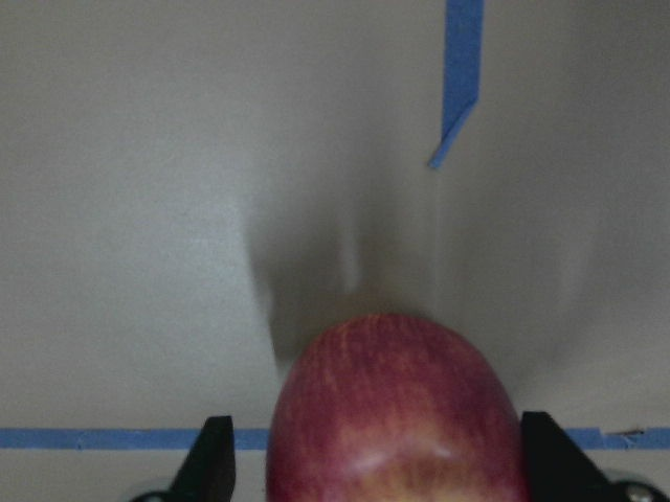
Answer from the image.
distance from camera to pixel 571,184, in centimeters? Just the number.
14.3
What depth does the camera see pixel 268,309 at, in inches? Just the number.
6.4
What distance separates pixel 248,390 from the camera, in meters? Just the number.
0.174
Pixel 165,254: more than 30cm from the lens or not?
Nope
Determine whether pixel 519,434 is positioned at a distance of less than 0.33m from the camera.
Yep
